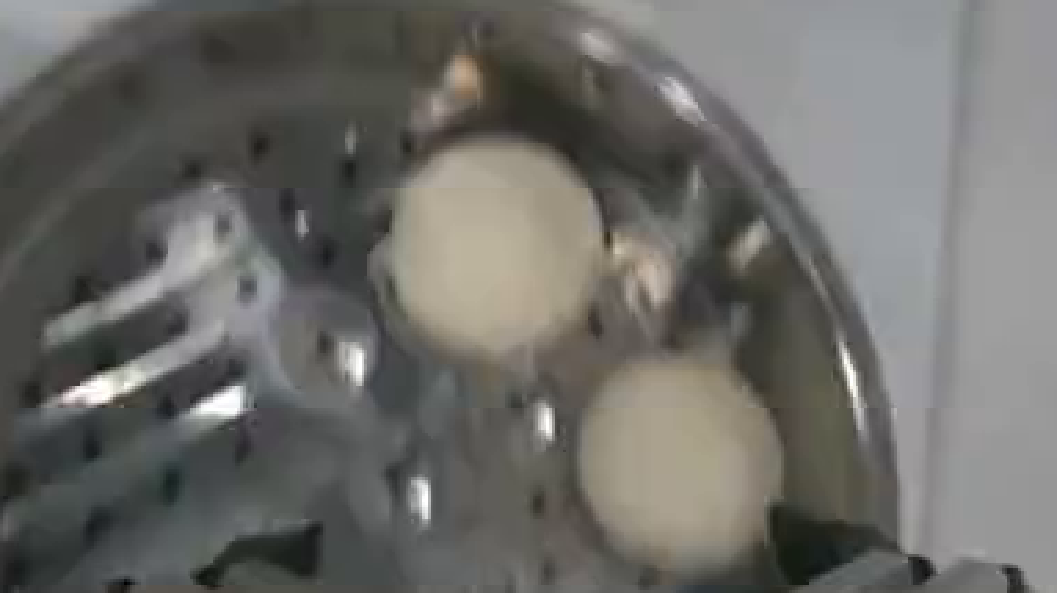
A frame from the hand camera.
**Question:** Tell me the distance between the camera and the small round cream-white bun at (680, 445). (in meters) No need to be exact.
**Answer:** The camera sees the small round cream-white bun at (680, 445) at a depth of 0.29 m.

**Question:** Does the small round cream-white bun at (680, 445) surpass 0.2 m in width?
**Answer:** No

